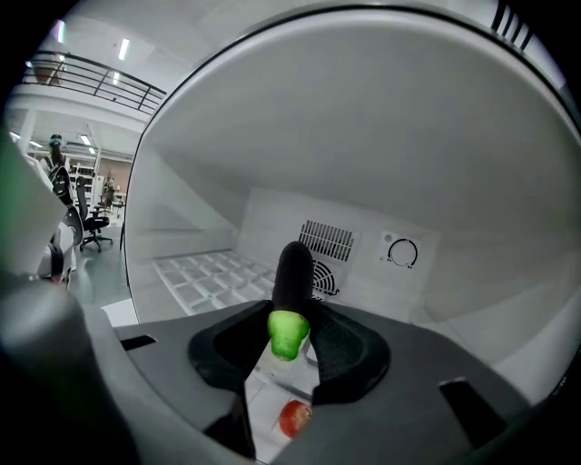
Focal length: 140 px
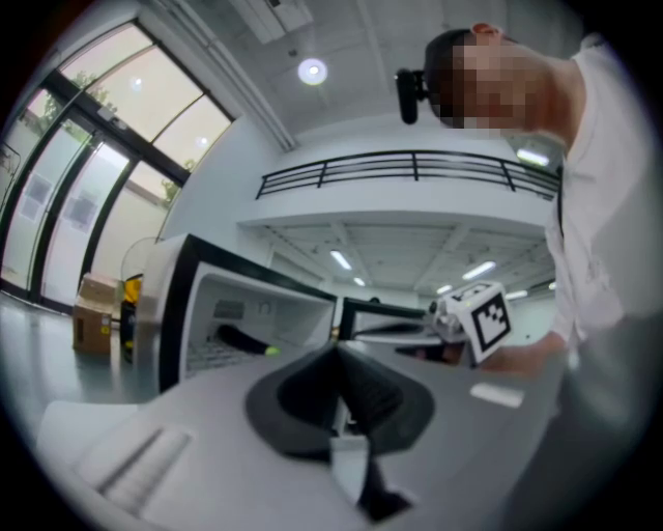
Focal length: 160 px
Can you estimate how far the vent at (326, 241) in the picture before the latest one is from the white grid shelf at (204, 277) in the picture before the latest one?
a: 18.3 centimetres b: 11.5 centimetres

a

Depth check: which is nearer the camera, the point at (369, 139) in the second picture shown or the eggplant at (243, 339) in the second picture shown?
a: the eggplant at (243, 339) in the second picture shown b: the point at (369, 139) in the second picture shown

a

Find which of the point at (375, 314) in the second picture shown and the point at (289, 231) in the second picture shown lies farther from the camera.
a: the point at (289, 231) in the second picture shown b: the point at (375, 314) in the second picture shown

a

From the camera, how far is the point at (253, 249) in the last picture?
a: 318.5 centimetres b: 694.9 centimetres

a

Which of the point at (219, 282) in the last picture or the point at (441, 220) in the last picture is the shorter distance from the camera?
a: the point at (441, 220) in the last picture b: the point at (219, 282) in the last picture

b

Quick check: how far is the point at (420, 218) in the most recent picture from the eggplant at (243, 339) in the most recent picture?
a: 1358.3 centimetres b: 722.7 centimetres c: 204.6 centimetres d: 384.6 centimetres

c

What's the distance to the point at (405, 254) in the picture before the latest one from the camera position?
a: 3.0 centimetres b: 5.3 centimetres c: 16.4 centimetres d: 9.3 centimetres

c

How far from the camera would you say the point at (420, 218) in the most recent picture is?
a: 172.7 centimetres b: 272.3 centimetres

a

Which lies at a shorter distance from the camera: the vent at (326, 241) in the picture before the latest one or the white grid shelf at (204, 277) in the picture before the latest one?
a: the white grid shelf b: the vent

a

